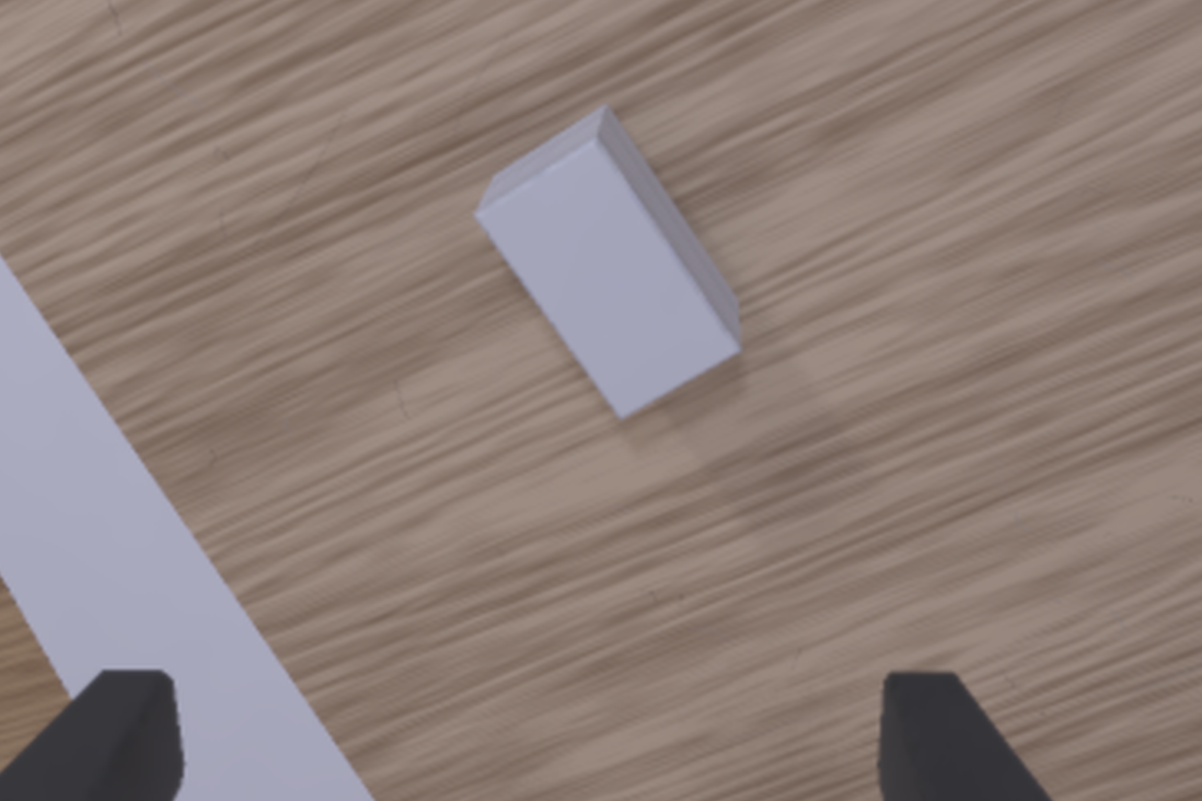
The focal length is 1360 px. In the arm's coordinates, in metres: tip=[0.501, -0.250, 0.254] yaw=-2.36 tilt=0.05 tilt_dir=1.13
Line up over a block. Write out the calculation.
Block: pixel (612, 264)
Spot straight below the gripper: (620, 227)
Error right in the image: about -0.002 m
Error up in the image: about -0.008 m
Image right, in the arm's axes = (cos(yaw), sin(yaw)) = (cos(-2.36), sin(-2.36)) = (-0.710, -0.704)
Image up, in the arm's axes = (-sin(yaw), cos(yaw)) = (0.704, -0.710)
Move = error right * image right + error up * image up = -0.002 * (-0.710, -0.704) + (-0.008) * (0.704, -0.710) = (-0.004, 0.007) m
New position = tip + move = (0.501, -0.250) + (-0.004, 0.007) = (0.497, -0.243) m
Distance to move = sqrt((-0.004)^2 + 0.007^2) = 0.008 m
Lined up before moving (within 0.02 m)? 0.008 < 0.02, so yes
